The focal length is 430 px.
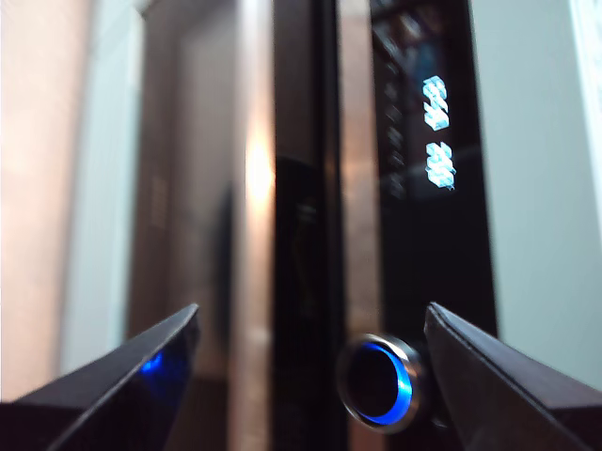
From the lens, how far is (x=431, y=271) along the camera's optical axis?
236 mm

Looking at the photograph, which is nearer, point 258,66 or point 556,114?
point 556,114

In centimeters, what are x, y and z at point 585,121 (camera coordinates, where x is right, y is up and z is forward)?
(12.0, 4.5, 18.5)

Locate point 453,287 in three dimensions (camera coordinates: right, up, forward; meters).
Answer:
(0.077, -0.033, 0.225)

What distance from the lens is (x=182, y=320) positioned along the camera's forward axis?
0.379ft

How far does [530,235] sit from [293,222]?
15.9 centimetres

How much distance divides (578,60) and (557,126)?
30 mm

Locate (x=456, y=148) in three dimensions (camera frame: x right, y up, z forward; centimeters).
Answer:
(8.1, 4.2, 23.3)

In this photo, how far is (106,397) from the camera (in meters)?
0.081

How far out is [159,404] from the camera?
10.3 centimetres

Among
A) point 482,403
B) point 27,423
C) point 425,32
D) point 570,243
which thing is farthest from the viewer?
point 425,32

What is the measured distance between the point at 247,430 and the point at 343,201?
0.533 ft

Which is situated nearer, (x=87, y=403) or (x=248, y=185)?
(x=87, y=403)

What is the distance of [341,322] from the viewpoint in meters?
0.280

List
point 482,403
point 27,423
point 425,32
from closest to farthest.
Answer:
point 27,423 → point 482,403 → point 425,32

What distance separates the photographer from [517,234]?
0.661ft

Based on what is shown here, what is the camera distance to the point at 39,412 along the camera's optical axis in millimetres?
66

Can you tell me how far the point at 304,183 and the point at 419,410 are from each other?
0.546 feet

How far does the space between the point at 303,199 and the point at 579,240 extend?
0.177 metres

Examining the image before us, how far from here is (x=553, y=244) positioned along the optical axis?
0.189 m

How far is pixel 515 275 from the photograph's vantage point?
0.656 feet

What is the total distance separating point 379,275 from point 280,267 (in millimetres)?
74

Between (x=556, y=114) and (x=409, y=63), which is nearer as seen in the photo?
(x=556, y=114)
